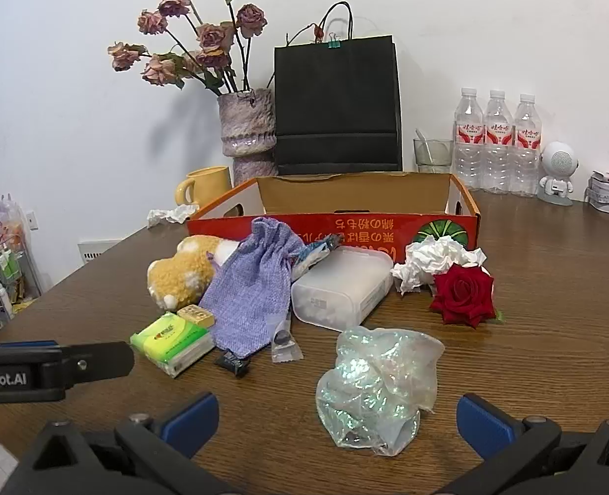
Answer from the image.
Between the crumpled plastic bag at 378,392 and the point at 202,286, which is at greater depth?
point at 202,286
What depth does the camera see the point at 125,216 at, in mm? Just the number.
1166
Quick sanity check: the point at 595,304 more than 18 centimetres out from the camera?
Yes
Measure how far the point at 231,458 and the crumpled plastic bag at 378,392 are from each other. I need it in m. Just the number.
0.100
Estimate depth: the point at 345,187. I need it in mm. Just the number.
594
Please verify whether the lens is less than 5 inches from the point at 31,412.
No
